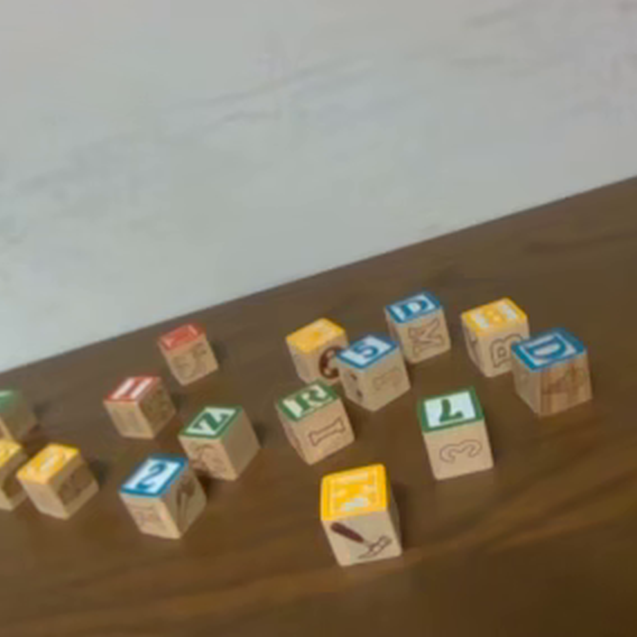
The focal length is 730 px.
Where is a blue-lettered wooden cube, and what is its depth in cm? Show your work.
Location: (550, 355)
Edges: (542, 335), (561, 409)
Size in the image = sqrt((561 - 542)^2 + (409 - 335)^2) = 76 px
True size: about 4.0 cm
Distance = focal length * true size / size in the image = 730 * 4.0 / 76 = 38.4 cm
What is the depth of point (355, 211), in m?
0.60
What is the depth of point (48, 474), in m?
0.42
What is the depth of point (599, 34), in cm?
54.8
